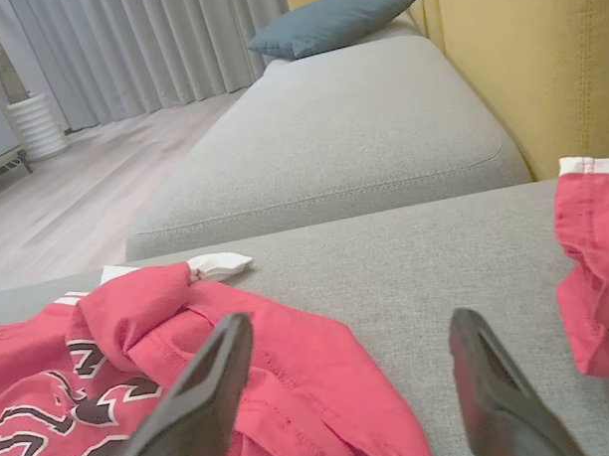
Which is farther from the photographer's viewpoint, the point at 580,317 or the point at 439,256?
the point at 439,256

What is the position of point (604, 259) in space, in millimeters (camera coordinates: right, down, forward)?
(114, 12, 178)

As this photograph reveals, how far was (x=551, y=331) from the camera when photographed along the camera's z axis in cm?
23.0

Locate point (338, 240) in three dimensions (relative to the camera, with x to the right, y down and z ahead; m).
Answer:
(0.028, 0.011, 0.395)

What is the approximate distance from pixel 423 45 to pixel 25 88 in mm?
2972

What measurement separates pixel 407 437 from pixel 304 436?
0.143 feet

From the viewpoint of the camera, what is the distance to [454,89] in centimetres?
84.0

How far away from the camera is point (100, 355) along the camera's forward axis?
28.2 cm

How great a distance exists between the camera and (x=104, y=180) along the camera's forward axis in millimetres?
2461

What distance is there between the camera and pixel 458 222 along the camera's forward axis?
0.366 meters

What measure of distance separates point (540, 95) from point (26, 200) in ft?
8.290

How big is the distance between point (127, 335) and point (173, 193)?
1.628ft

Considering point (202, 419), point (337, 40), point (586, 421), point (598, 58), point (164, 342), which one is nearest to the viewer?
point (202, 419)

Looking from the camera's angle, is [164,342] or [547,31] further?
[547,31]

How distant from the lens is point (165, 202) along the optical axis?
0.712 meters

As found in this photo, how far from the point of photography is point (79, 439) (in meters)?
0.256

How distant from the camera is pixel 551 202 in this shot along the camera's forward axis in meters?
0.364

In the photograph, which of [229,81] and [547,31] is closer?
[547,31]

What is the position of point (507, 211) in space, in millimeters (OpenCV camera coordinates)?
(154, -13, 366)

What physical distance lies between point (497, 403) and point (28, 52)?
14.585 feet

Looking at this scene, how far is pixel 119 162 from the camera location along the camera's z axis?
2690 mm

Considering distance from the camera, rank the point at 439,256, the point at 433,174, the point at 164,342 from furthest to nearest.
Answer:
the point at 433,174 → the point at 439,256 → the point at 164,342

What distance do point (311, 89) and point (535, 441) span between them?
102.5 centimetres
